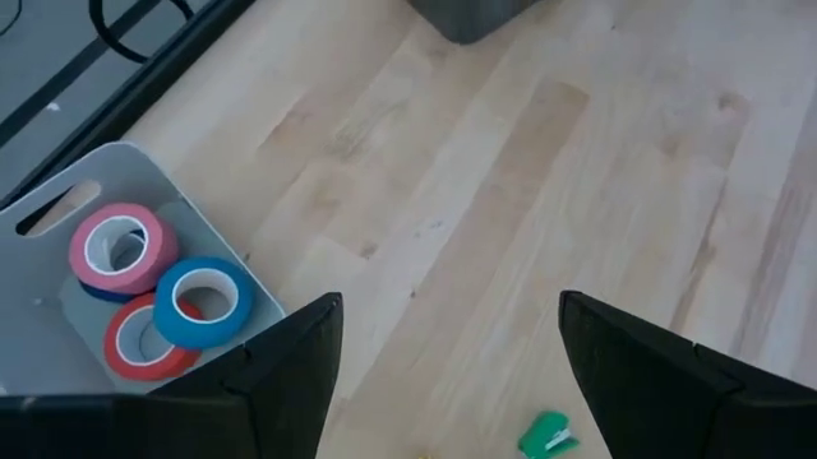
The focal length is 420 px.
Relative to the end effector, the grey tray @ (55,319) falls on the left.
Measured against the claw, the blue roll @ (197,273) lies left.
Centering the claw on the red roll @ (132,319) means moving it 20.7cm to the left and 10.0cm down.
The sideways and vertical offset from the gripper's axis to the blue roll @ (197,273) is 16.3cm to the left and 7.1cm down.
